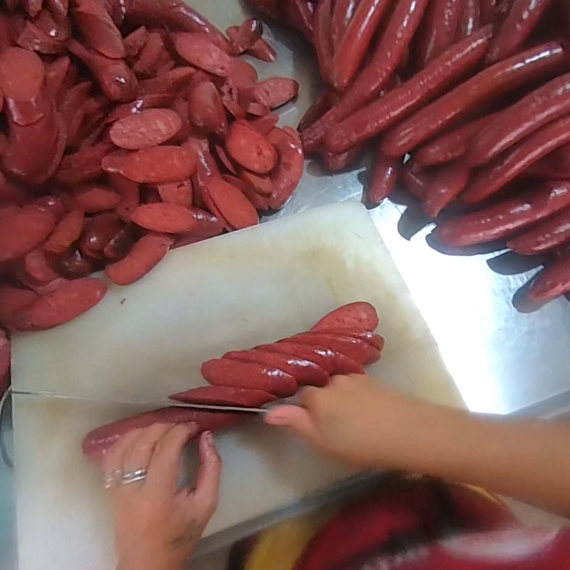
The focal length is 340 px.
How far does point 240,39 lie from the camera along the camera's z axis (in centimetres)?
57.9

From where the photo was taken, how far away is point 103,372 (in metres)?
0.35

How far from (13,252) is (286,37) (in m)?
0.56

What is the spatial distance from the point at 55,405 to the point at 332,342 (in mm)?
284

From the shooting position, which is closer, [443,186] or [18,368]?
[18,368]

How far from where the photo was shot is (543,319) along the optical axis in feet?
1.36

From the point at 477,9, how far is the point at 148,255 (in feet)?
1.73

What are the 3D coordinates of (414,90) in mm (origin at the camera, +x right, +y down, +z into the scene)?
(159, -239, 415)

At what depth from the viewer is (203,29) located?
1.558ft

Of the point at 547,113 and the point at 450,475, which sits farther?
the point at 547,113

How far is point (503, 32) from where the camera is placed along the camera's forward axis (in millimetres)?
384

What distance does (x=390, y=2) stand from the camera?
43.1 cm

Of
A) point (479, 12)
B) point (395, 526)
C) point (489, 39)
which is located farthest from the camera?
point (479, 12)

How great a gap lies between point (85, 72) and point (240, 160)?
21.1 cm

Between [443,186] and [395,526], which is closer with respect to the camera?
[395,526]

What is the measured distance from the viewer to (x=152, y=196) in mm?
416

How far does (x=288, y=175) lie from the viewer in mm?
457

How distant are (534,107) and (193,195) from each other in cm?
38.2

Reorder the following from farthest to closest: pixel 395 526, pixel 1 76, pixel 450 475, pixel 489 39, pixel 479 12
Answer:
pixel 479 12 → pixel 489 39 → pixel 1 76 → pixel 395 526 → pixel 450 475

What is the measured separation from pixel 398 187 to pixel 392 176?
32mm

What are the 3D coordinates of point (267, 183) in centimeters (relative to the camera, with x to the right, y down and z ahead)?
(-2.3, -13.1, 43.7)

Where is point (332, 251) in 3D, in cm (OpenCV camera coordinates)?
(5.8, -4.1, 41.1)

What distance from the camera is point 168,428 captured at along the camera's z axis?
281mm
